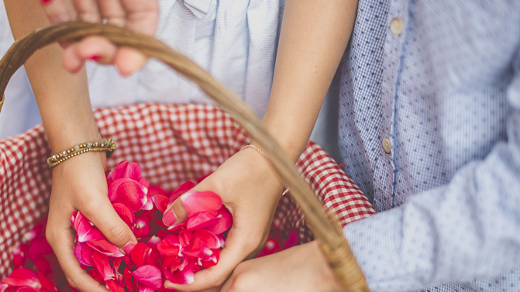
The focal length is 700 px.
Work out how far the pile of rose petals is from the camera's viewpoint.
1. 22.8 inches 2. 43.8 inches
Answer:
1.
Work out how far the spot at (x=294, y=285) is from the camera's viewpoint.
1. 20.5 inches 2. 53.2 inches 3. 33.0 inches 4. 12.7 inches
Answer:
1.
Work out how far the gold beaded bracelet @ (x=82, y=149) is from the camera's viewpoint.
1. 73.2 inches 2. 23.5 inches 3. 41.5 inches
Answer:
2.
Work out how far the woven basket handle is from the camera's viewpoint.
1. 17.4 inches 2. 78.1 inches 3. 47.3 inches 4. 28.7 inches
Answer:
1.
